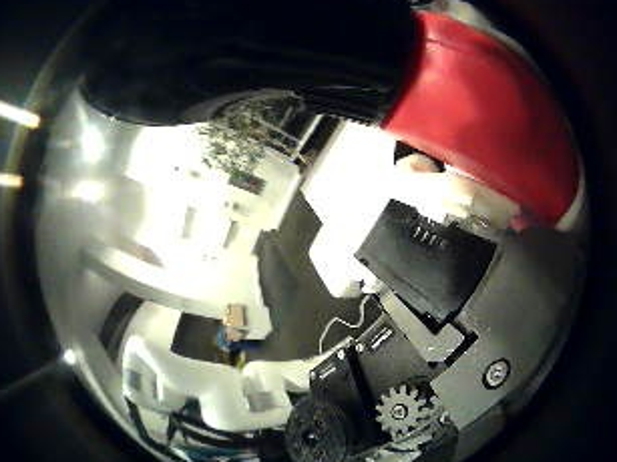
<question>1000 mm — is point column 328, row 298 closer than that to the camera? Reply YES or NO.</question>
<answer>NO</answer>
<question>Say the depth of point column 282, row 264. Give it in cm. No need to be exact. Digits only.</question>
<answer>273</answer>
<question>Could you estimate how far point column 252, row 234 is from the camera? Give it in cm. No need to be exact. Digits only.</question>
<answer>385</answer>
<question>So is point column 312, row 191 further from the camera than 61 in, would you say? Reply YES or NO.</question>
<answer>NO</answer>
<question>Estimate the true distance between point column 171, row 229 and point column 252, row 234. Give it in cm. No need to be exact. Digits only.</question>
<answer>195</answer>
